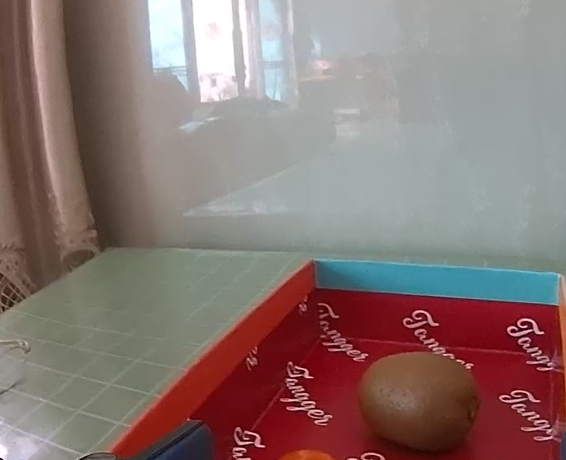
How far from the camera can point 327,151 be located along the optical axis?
0.55 metres

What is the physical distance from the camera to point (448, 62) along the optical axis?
47.3cm

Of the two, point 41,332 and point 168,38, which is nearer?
point 41,332

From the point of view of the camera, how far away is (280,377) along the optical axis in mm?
309

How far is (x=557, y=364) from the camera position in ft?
0.85

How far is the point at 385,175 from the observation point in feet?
1.75

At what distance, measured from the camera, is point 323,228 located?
580 mm

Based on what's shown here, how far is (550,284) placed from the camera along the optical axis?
0.28 m

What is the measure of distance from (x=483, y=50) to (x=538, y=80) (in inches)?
2.30

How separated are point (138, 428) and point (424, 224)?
0.40m

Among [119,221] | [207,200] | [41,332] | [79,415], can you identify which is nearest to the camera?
[79,415]

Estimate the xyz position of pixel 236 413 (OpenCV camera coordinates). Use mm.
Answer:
(-26, 93, 263)

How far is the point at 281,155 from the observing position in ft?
1.90

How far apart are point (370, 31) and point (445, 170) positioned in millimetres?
158

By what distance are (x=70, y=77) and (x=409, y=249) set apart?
518 millimetres

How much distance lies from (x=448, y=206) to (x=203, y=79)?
31.3 centimetres

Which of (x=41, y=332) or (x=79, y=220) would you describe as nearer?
(x=41, y=332)

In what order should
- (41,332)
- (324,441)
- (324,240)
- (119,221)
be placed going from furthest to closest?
1. (119,221)
2. (324,240)
3. (41,332)
4. (324,441)

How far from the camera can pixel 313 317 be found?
1.152ft

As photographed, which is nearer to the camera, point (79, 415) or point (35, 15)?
point (79, 415)

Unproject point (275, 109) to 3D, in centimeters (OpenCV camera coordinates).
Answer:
(-1.1, -13.0, 56.9)

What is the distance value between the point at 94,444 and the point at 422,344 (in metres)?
0.21

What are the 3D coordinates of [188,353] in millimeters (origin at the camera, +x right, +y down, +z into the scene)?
(-69, 86, 369)
